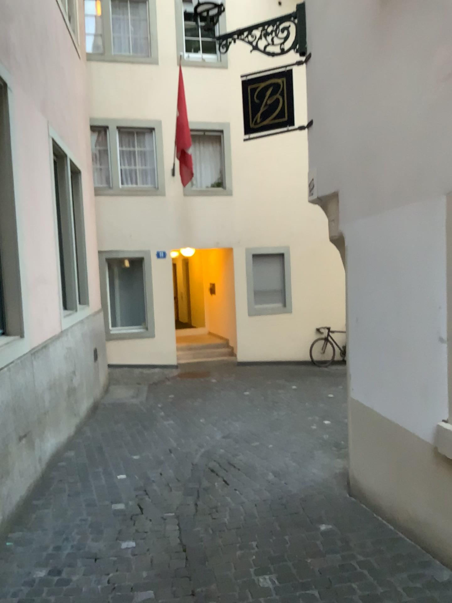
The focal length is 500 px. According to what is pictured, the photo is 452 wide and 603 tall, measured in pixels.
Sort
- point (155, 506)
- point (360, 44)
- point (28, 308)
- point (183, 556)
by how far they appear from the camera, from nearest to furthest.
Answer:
point (183, 556), point (360, 44), point (155, 506), point (28, 308)

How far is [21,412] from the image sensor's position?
384cm

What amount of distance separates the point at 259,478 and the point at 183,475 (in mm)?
659

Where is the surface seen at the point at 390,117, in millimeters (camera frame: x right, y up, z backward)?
(974, 1040, -2959)

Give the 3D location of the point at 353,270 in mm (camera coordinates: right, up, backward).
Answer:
(911, 171, -3580)

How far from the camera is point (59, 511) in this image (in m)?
3.62

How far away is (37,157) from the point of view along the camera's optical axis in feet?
16.1

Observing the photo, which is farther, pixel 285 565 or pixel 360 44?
pixel 360 44

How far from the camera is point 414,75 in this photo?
2699mm

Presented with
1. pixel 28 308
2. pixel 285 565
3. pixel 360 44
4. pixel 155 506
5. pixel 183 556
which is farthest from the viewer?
pixel 28 308

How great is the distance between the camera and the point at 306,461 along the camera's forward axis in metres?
4.54

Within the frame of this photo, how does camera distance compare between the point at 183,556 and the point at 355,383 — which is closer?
the point at 183,556

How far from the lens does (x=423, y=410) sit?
2.77 m

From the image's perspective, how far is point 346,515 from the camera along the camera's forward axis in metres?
3.31

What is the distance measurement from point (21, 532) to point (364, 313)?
2689 millimetres

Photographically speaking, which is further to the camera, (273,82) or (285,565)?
(273,82)

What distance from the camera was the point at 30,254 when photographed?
173 inches

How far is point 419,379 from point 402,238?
0.80m

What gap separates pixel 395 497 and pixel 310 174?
8.50ft

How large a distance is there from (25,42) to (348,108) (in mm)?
2929

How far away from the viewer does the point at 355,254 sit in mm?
3549

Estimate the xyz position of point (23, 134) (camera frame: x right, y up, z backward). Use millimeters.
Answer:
(-1699, 1354, -4246)

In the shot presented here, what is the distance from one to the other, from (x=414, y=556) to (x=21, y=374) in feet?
9.91
